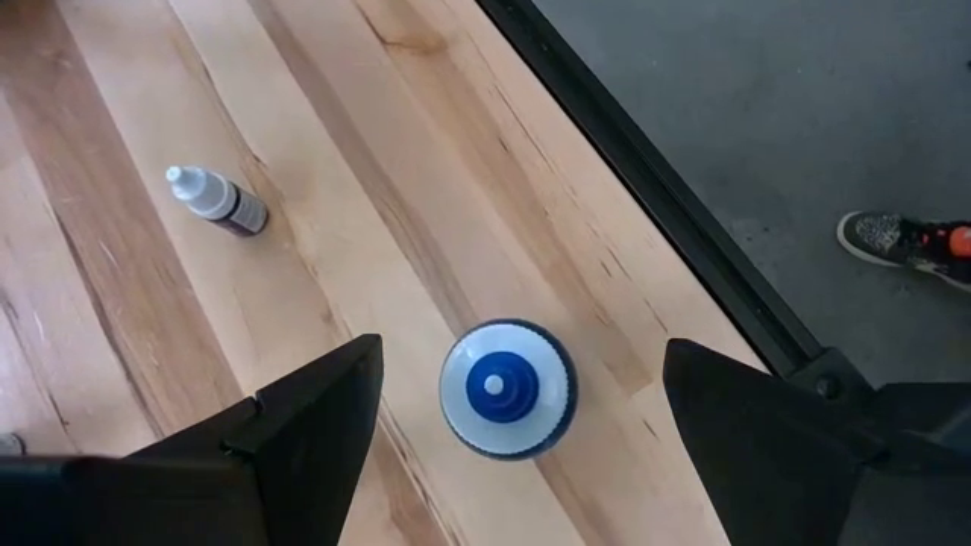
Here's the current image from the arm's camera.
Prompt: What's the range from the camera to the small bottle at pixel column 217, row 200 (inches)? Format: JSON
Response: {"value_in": 7.6}

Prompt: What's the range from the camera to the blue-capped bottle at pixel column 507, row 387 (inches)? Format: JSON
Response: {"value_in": 3.8}

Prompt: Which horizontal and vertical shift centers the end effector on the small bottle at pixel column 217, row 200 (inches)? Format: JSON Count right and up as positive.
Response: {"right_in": -4.7, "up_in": 0.7}

